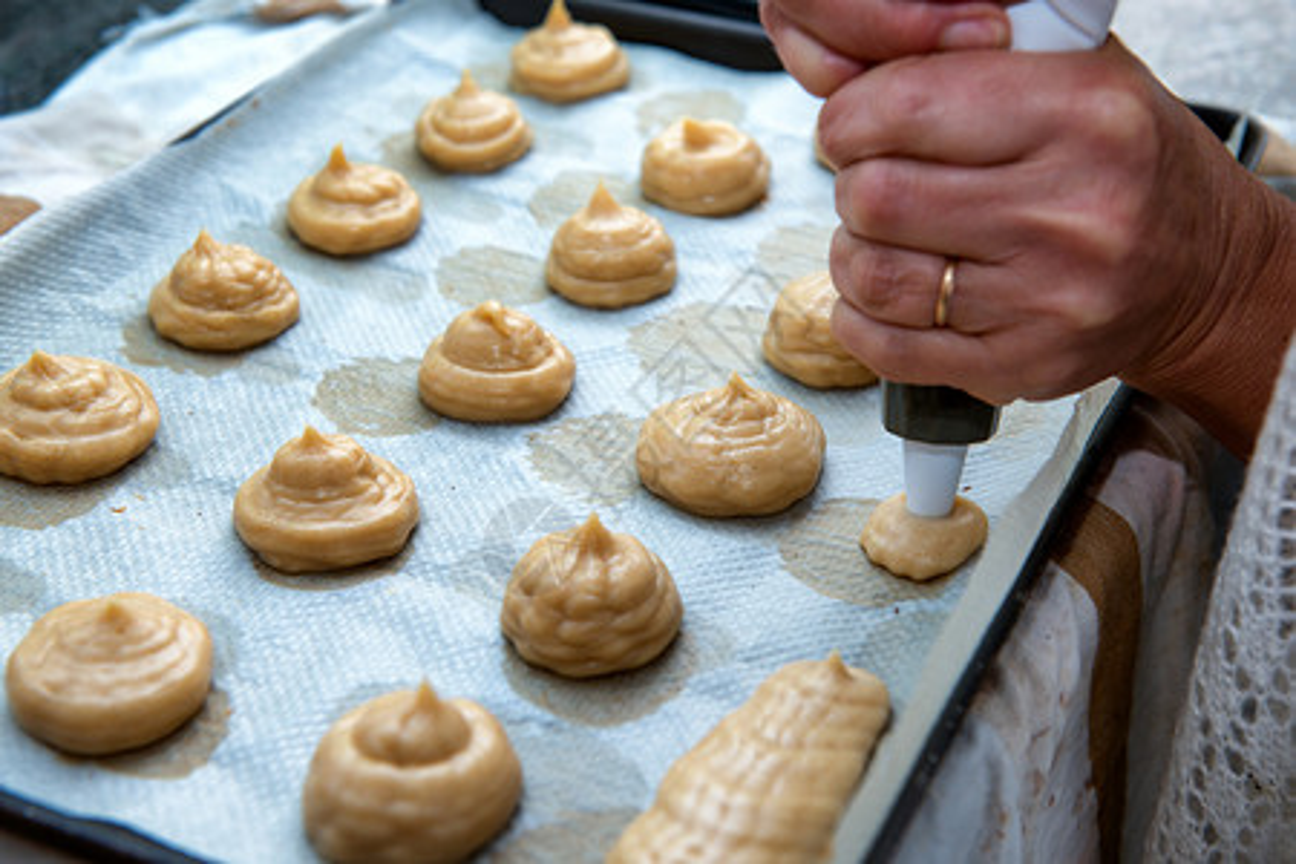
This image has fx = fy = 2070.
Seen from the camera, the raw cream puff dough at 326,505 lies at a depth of 502 mm.
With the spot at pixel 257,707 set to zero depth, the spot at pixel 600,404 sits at 99 mm.
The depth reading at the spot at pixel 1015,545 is 463 mm.
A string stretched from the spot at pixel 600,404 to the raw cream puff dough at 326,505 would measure 89 mm.
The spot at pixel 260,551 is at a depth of 498 mm.
